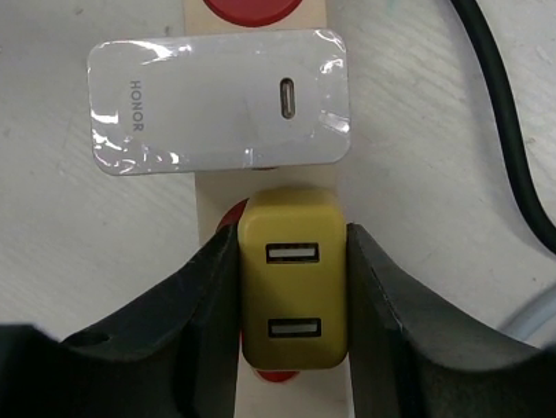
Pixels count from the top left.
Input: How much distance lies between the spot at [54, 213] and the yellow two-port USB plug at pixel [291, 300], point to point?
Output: ~12.9 cm
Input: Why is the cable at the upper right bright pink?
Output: The cable at the upper right isn't pink; it is dark, close to black.
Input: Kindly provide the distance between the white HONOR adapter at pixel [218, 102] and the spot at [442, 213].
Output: ~11.2 cm
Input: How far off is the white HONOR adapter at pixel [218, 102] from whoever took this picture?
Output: ~11.1 cm
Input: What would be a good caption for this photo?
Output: A robot gripper at work above a pale surface with a charger and cables.
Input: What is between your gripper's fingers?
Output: A yellow block with two rectangular slots that look like USB ports is between the fingers.
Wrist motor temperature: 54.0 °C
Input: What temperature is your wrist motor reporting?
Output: My wrist motor is reporting 54.0 °C.
